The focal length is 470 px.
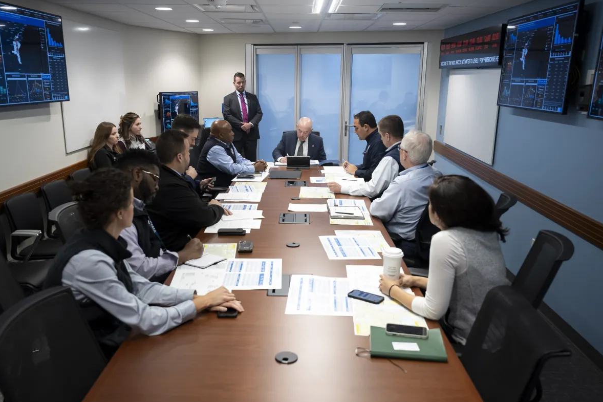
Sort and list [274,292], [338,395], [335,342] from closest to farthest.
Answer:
[338,395], [335,342], [274,292]

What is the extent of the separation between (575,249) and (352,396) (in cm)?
278

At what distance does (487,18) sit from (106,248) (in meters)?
5.43

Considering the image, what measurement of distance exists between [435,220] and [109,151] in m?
4.16

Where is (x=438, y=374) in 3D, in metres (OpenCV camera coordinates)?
(0.45, 0.58, 1.55)

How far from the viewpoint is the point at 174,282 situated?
219 cm

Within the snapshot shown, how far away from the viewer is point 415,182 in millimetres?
3275

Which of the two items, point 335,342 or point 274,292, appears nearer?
point 335,342

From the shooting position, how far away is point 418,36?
7888 mm

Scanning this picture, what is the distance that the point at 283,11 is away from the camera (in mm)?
5453

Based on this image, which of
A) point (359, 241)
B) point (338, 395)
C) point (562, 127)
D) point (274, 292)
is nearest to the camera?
point (338, 395)

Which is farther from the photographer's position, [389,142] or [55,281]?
[389,142]

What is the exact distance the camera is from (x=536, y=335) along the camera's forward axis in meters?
1.37

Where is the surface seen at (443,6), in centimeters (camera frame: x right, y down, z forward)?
(153, -210, 508)

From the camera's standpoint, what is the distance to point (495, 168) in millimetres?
5118

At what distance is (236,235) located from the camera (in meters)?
2.87

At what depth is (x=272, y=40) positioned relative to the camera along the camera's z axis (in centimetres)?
821

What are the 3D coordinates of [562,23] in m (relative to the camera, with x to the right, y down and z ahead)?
(2.02, -1.38, 3.65)

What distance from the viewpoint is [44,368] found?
4.63 feet

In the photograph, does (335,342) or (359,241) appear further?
(359,241)

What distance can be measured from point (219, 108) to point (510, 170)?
5629 mm

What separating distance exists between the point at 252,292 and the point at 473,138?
4.57 m

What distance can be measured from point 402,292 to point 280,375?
0.71 meters
